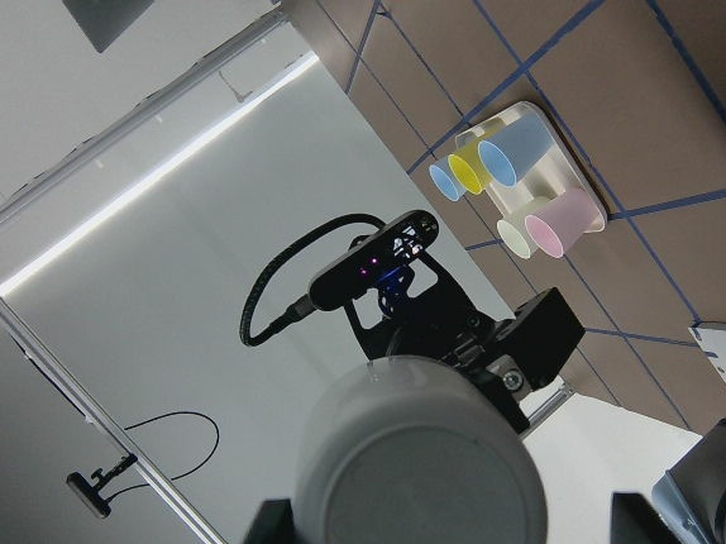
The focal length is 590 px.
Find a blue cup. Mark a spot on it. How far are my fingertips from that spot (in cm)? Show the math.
Where the fingertips would meet: at (450, 515), depth ≈ 16.0 cm
Blue cup: at (512, 151), depth ≈ 78.3 cm
Forward = object depth − fingertip depth = 78.3 − 16.0 = 62.3 cm
Right of the fingertips ≈ 12.9 cm
Down from the fingertips ≈ -26.1 cm
Total distance = √(forward² + right² + down²) = √(62.3² + 12.9² + (-26.1)²) = 68.8 cm
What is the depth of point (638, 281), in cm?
89.9
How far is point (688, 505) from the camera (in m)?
0.677
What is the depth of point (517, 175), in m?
0.796
